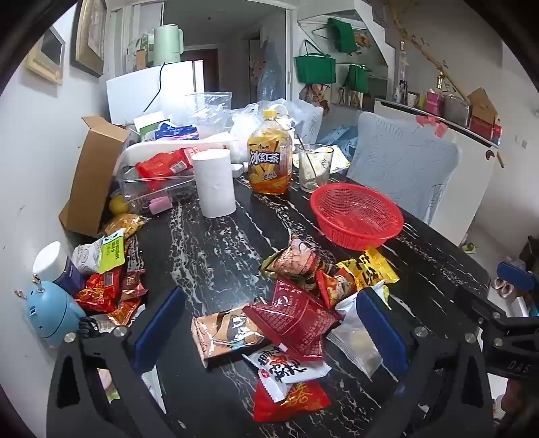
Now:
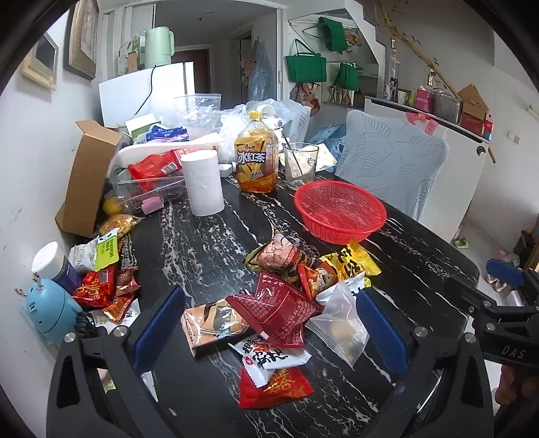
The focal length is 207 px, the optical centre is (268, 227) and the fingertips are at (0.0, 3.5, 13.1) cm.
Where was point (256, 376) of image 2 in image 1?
[274, 390]
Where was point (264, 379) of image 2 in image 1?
[282, 393]
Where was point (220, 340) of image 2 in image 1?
[234, 351]
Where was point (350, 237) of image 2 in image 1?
[367, 242]
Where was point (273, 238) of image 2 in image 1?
[291, 243]
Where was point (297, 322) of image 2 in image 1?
[317, 334]
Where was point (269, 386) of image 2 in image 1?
[287, 400]
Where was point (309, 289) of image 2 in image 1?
[328, 298]
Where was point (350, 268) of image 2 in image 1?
[368, 276]
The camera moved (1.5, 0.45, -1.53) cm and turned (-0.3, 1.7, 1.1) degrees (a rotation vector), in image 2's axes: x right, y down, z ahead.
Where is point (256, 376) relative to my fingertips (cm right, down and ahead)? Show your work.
In image 1: (274, 390)
Lens distortion: too large to triangulate
Depth by eye ~ 16.2 cm
Right of the camera ~ -1.1 cm
Down from the camera ~ 14.3 cm
From the fingertips = (right, down, depth) - fingertips = (-1.1, 14.3, 16.2) - (0.0, 3.5, 13.1) = (-1.1, 10.8, 3.1) cm
Between the fingers? no
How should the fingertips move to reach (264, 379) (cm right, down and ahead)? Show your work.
In image 1: (282, 393)
Lens distortion: too large to triangulate
Depth by eye ~ 15.8 cm
Right of the camera ~ -0.4 cm
Down from the camera ~ 14.4 cm
From the fingertips = (right, down, depth) - fingertips = (-0.4, 14.4, 15.8) - (0.0, 3.5, 13.1) = (-0.4, 10.9, 2.7) cm
Between the fingers? no
